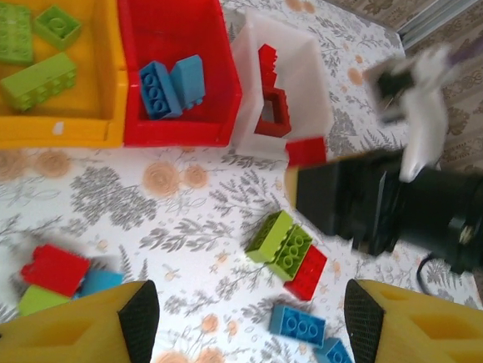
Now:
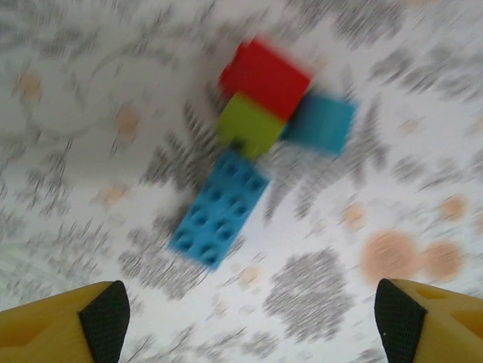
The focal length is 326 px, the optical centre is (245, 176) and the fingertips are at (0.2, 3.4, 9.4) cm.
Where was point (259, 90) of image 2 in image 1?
[49, 279]
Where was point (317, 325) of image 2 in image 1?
out of view
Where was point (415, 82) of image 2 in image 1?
[169, 246]
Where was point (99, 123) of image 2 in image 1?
out of view
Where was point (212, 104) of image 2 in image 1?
[16, 289]
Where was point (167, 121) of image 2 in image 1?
out of view
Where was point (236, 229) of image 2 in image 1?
out of view
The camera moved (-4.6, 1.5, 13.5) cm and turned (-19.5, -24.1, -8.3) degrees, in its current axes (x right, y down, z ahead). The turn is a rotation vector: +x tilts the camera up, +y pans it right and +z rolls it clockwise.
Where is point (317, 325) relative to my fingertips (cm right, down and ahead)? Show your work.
Same point in image 1: out of view, so can't triangulate
Estimated depth ~ 21.6 cm
Right of the camera = (x - centre x) * depth / focal length = (317 - 245) * 21.6 / 326 = 4.8 cm
Down from the camera = (y - centre y) * depth / focal length = (325 - 176) * 21.6 / 326 = 9.9 cm
From the fingertips = (right, down, depth) - fingertips = (4.8, 9.9, 21.6) - (0.2, 3.4, 9.4) = (4.6, 6.5, 12.2) cm
Between the fingers? no
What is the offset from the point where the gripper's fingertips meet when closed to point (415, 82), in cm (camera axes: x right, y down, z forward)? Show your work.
Same point in image 1: (169, 246)
Lens distortion: small
Without the rotation = (169, 246) rotated by (19.5, 24.1, 8.3) degrees = (308, 131)
Parallax in x = 308 - 415 = -107 px
Pixels from centre = 308 - 245 = 63 px
Depth = (focal length * move right - pixels from centre * move ahead) / parallax = (326 * (-4.6) - 63 * 13.5) / (-107) = (-1499.6 - 850.5) / (-107) = -2350.1 / (-107) = 22.0 cm
Right of the camera ~ 11.7 cm
Down from the camera ~ -6.4 cm
From the fingertips = (right, down, depth) - fingertips = (11.7, -6.4, 22.0) - (0.2, 3.4, 9.4) = (11.5, -9.8, 12.6) cm
Between the fingers? no
